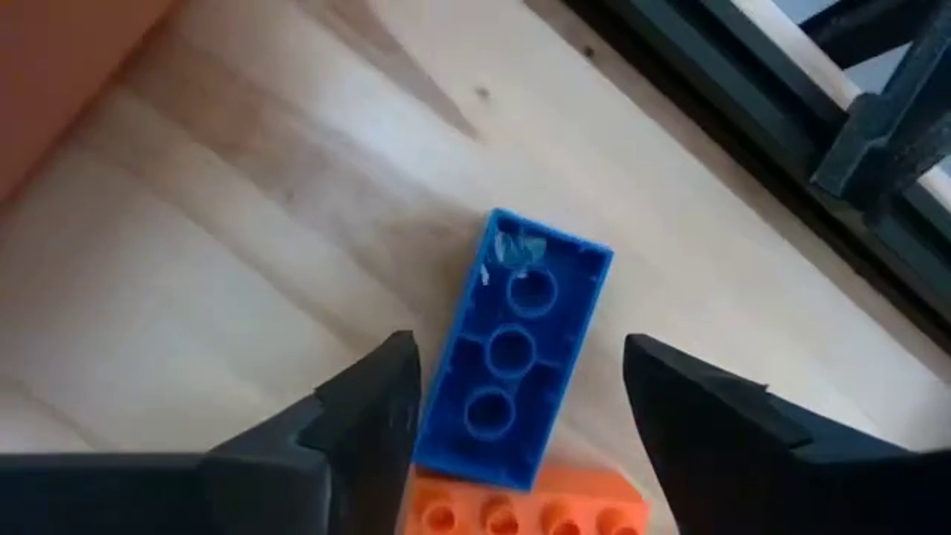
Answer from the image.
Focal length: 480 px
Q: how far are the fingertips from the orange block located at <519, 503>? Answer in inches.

1.9 inches

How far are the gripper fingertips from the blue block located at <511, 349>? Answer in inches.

0.6 inches

